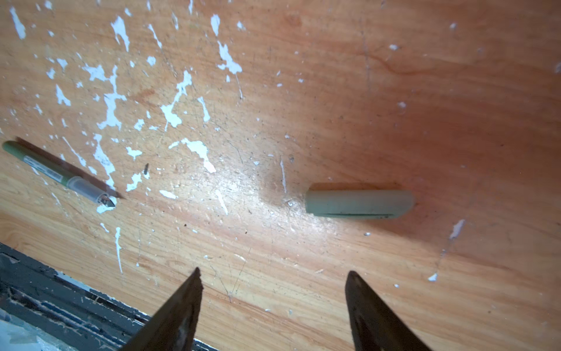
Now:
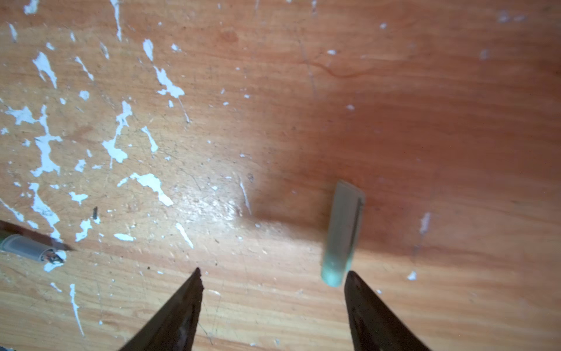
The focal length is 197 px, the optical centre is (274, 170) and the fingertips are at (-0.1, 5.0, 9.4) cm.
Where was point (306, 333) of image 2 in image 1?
[319, 309]
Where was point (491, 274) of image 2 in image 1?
[517, 291]
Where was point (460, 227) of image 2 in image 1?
[493, 240]
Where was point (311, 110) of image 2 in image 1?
[362, 102]
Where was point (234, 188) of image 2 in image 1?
[274, 166]
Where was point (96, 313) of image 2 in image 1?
[135, 256]
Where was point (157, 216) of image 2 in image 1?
[200, 181]
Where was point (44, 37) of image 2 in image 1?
[124, 3]
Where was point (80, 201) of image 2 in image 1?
[135, 157]
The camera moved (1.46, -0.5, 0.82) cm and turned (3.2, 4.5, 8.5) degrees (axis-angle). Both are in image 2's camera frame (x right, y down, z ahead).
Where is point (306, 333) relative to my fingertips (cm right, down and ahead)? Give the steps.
Match in image 1: (319, 309)
Lens distortion: small, but non-square pixels can throw off triangulation
Estimated depth ≈ 13.9 cm
Right of the camera ≈ 2.3 cm
Down from the camera ≈ 10.8 cm
From the fingertips = (right, down, depth) - fingertips = (2.3, 10.8, 13.9) - (-0.1, 5.0, 9.4) = (2.4, 5.8, 4.5) cm
Between the fingers? no
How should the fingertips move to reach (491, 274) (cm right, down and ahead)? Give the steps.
Match in image 1: (517, 291)
Lens distortion: small, but non-square pixels can throw off triangulation
Estimated depth ≈ 11.3 cm
Right of the camera ≈ 12.5 cm
Down from the camera ≈ 5.6 cm
From the fingertips = (right, down, depth) - fingertips = (12.5, 5.6, 11.3) - (-0.1, 5.0, 9.4) = (12.6, 0.6, 1.9) cm
Between the fingers? no
